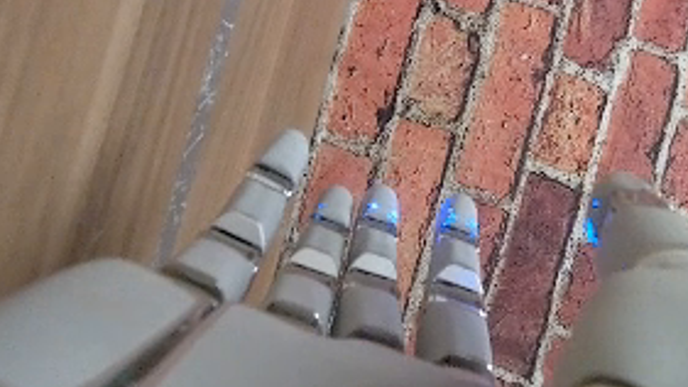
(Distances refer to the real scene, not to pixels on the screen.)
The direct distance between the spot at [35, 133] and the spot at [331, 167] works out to 38 cm.
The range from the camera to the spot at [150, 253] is 26 cm.
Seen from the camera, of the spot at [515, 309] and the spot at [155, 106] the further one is the spot at [515, 309].
